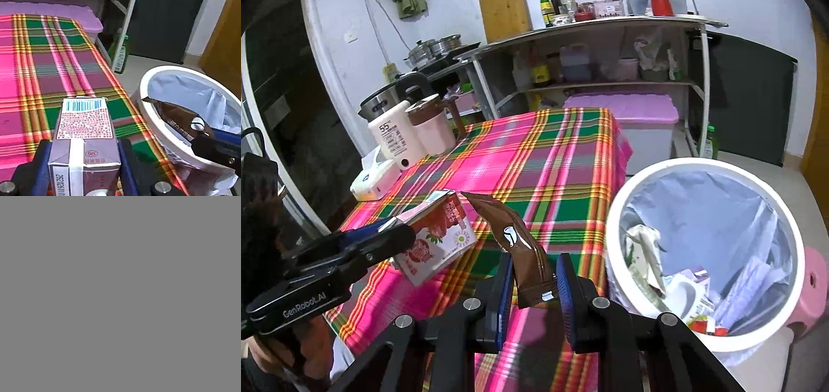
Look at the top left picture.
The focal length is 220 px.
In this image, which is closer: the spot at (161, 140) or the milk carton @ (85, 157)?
The milk carton @ (85, 157), it seems.

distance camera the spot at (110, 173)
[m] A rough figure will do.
0.10 m.

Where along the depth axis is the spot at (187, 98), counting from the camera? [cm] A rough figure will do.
Estimated at 46 cm.

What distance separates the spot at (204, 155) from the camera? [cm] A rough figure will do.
The spot at (204, 155) sits about 17 cm away.

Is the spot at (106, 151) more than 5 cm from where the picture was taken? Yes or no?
yes

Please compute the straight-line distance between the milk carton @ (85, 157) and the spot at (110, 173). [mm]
The distance is about 15 mm.

